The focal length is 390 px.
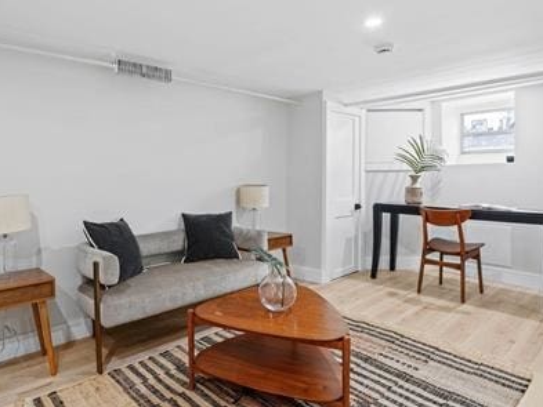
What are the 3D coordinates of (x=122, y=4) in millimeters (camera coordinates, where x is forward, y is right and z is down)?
(2033, -852, -1135)

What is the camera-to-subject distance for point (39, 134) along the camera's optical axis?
8.74ft

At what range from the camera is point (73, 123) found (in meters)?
2.86

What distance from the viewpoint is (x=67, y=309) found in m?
2.91

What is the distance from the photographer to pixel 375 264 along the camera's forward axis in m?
4.94

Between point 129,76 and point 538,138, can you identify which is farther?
point 538,138

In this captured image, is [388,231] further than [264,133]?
Yes

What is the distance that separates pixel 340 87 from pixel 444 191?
6.79 feet

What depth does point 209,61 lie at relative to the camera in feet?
10.5

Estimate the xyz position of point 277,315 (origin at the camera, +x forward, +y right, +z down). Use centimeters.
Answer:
(234, 1, 64)

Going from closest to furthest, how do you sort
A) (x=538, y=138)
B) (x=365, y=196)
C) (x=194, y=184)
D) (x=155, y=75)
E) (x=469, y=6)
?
(x=469, y=6), (x=155, y=75), (x=194, y=184), (x=538, y=138), (x=365, y=196)

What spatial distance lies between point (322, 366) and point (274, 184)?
2.75m

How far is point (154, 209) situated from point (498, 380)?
2784 mm

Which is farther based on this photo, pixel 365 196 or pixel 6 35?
pixel 365 196

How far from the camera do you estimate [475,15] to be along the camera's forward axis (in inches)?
95.7

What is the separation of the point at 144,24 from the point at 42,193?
4.82 feet

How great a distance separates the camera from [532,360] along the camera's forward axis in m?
3.01

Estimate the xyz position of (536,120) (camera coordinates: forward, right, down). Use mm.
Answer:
(4610, 2830, -923)

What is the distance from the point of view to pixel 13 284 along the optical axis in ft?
7.13

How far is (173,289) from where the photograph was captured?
2.78m

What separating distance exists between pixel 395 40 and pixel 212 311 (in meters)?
2.24

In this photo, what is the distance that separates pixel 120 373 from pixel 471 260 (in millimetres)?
3945

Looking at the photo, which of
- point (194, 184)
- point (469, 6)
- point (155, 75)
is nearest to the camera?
point (469, 6)
